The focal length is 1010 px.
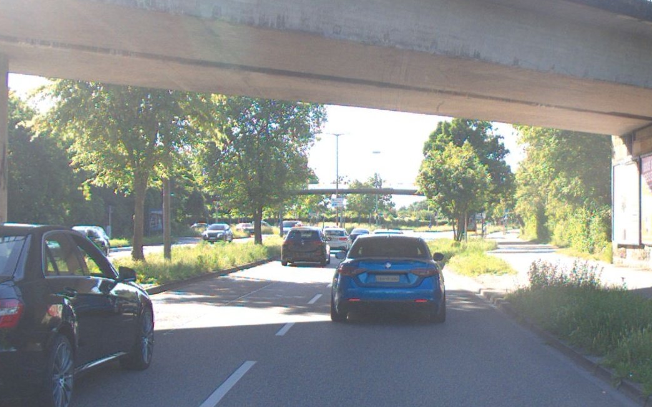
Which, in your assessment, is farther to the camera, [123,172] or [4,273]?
[123,172]

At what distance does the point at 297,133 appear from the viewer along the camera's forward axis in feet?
173

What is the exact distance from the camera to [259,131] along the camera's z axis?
5287cm

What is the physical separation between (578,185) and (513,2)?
25.7 meters

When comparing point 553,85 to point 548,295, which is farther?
point 553,85

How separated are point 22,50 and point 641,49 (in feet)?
44.4

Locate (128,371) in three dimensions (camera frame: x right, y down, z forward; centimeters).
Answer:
(-192, 157, 1000)

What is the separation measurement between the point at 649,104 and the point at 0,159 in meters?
16.3

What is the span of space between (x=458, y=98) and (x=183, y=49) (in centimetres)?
918

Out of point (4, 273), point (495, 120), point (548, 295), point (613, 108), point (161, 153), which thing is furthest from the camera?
point (161, 153)

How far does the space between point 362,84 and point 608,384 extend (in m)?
14.0

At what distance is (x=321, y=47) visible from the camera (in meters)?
18.3

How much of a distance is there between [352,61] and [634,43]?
7.34 metres

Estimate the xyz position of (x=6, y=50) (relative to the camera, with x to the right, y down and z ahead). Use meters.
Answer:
(-5.67, -2.61, 18.59)

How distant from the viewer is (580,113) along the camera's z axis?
28719 mm

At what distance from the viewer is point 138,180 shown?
1340 inches

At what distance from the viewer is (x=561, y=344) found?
42.9ft

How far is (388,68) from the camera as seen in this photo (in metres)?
20.7

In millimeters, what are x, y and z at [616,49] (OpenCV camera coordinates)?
(6536, -3317, 22355)

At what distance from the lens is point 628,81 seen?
2284 centimetres

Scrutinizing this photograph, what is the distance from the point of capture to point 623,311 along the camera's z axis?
1161 cm

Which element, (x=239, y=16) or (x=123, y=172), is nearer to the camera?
(x=239, y=16)

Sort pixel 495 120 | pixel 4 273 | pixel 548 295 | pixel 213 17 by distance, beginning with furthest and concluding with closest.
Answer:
pixel 495 120
pixel 548 295
pixel 213 17
pixel 4 273
